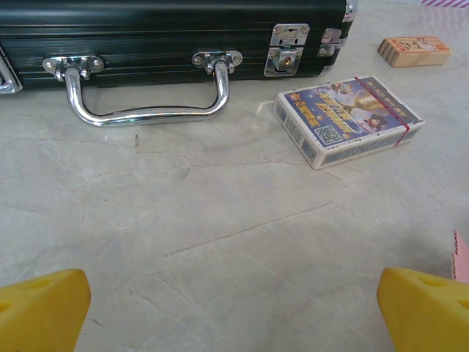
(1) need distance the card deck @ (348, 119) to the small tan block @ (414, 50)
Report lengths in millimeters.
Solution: 144mm
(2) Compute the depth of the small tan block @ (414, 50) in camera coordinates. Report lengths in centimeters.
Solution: 26.8cm
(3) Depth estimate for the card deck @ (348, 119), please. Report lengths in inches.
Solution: 7.6in
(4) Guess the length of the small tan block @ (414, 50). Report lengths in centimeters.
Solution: 6.6cm
